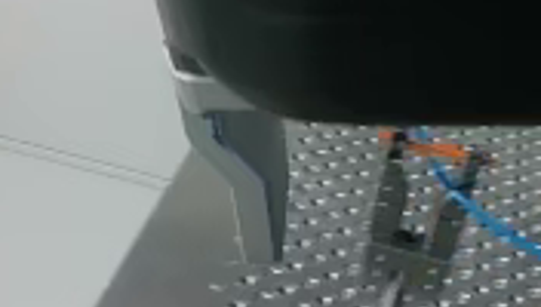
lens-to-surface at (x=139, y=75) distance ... 150.9 centimetres
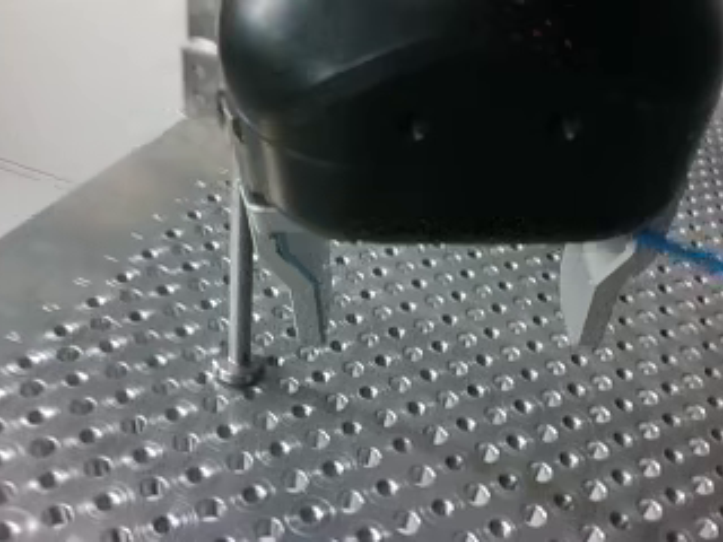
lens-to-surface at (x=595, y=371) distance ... 29.7 centimetres
